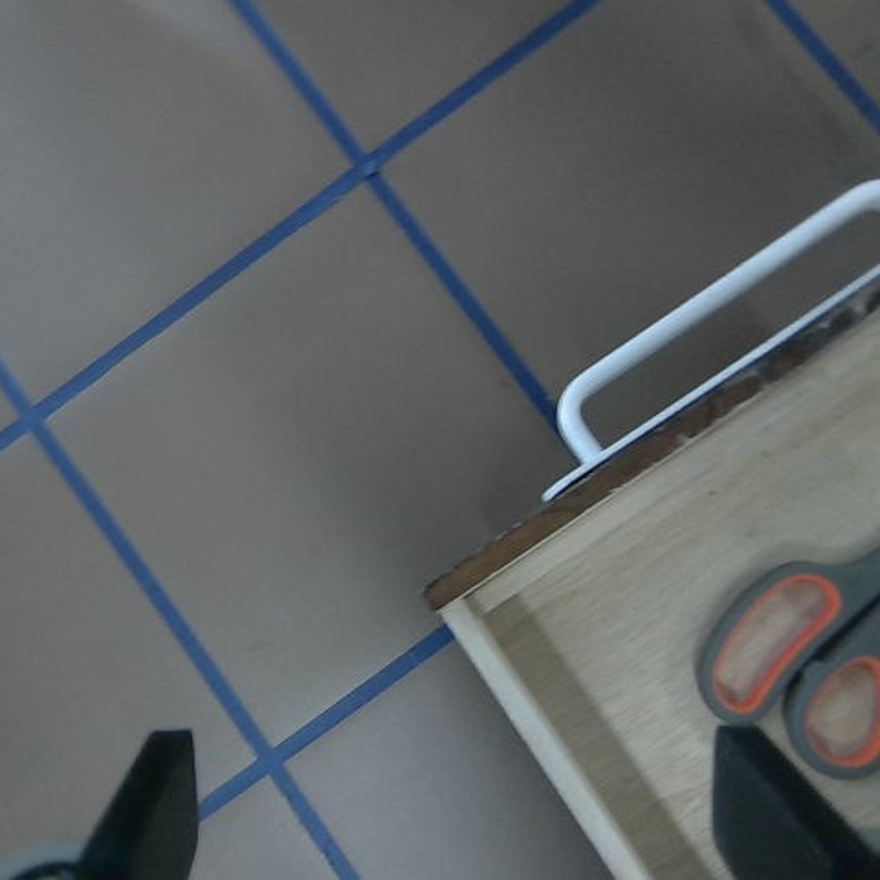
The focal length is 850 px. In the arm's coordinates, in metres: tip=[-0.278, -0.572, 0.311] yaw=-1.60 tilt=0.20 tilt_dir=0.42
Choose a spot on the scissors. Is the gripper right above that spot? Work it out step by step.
Scissors: pixel (814, 631)
Where the gripper would land: (453, 628)
Error right in the picture ≈ 0.141 m
Error up in the picture ≈ -0.007 m
Picture right, in the arm's axes = (cos(yaw), sin(yaw)) = (cos(-1.60), sin(-1.60)) = (-0.029, -1.000)
Picture up, in the arm's axes = (-sin(yaw), cos(yaw)) = (1.000, -0.029)
Move = error right * picture right + error up * picture up = 0.141 * (-0.029, -1.000) + (-0.007) * (1.000, -0.029) = (-0.011, -0.141) m
New position = tip + move = (-0.278, -0.572) + (-0.011, -0.141) = (-0.289, -0.713) m
Distance to move = sqrt((-0.011)^2 + (-0.141)^2) = 0.141 m
Lined up (within 0.02 m)? 0.141 >= 0.02, so no
